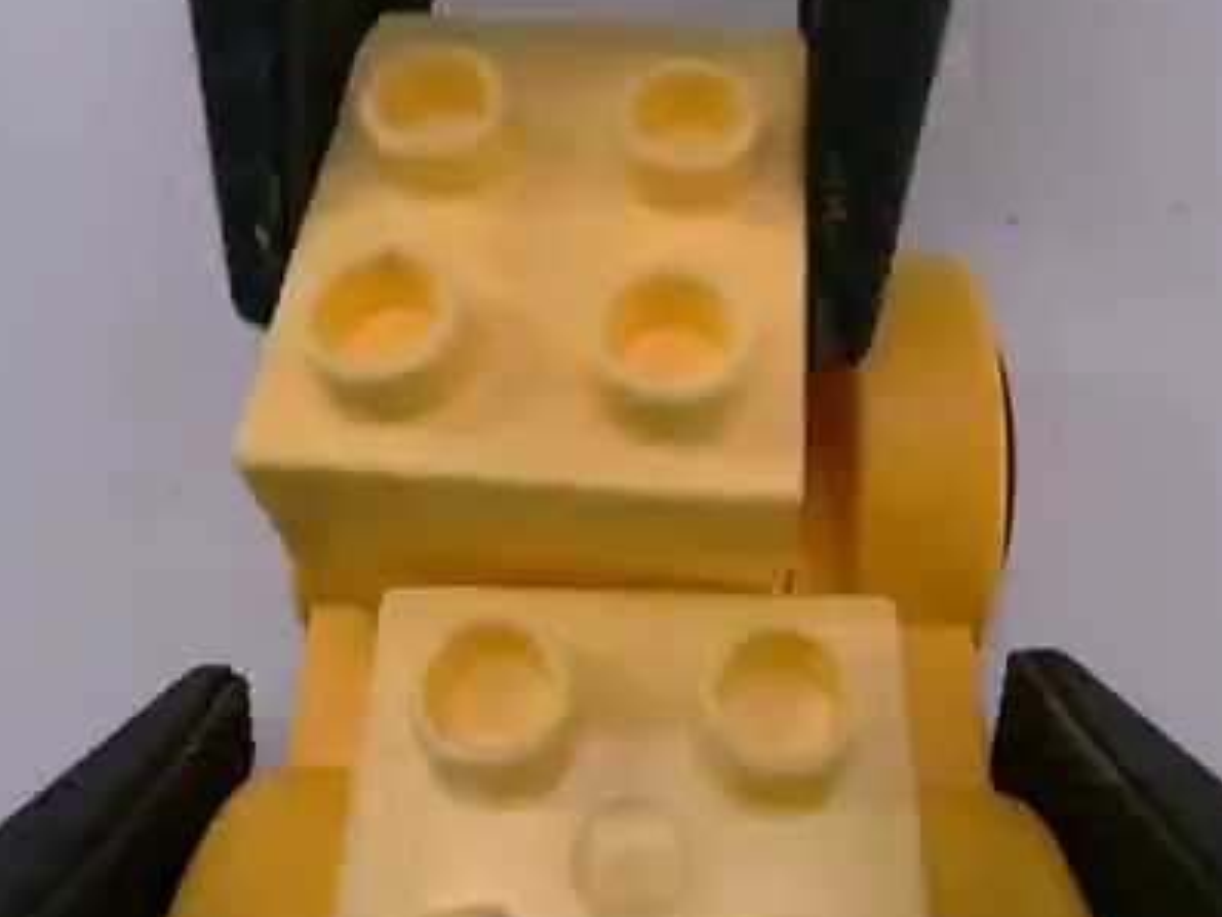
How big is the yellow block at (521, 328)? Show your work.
Actual size ≈ 3.9 cm
Opposite edges: (521, 26), (521, 580)
Size in pixels = 580 - 26 = 554 px
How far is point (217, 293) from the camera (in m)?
0.139
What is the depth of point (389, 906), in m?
0.064
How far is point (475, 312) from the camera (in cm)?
7.4
